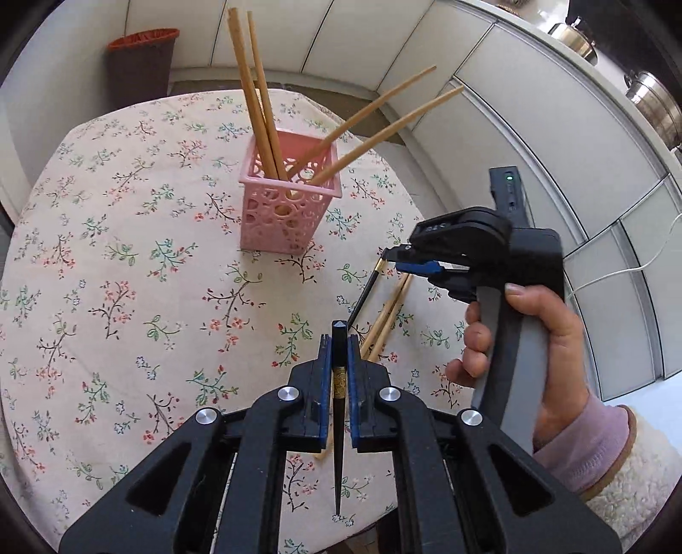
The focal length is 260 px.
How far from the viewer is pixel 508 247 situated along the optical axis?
134 millimetres

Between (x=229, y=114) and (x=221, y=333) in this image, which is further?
(x=229, y=114)

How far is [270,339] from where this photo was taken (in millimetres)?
225

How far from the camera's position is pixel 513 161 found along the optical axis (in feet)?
1.977

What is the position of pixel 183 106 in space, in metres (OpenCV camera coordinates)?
(-0.256, -0.280, 0.301)

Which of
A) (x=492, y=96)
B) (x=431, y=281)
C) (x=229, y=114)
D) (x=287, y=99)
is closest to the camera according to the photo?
(x=431, y=281)

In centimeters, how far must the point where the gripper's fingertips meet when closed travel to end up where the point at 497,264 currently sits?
10.7

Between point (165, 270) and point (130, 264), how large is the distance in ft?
0.137

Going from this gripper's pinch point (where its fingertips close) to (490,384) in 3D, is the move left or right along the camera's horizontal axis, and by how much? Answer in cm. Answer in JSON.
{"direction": "right", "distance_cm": 8.6}

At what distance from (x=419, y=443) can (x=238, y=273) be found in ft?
0.736

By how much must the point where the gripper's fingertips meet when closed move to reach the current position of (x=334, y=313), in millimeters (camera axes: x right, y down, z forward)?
(-7, -1, 130)

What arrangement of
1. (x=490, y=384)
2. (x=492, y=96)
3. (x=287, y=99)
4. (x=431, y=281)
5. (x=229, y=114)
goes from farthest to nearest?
(x=492, y=96), (x=287, y=99), (x=229, y=114), (x=431, y=281), (x=490, y=384)

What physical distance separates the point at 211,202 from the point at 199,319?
0.445ft

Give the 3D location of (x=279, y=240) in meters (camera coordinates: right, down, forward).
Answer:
(-0.060, -0.037, 0.249)

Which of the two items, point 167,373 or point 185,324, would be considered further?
point 185,324

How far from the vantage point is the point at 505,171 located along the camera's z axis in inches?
7.05

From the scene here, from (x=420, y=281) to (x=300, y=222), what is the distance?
7.04 inches

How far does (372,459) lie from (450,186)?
35.21 inches

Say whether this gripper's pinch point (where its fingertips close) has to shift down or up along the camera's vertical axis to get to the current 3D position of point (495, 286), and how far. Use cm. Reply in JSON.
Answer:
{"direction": "up", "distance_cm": 3.0}

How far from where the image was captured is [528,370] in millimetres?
116

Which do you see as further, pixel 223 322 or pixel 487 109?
pixel 487 109

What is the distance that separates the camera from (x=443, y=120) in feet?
2.622

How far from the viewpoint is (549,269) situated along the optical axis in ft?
0.379

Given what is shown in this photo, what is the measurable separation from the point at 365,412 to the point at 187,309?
0.196m

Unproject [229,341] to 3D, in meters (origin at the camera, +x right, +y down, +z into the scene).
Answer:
(-0.096, 0.054, 0.209)

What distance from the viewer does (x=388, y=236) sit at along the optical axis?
0.341 m

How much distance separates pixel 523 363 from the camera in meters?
0.120
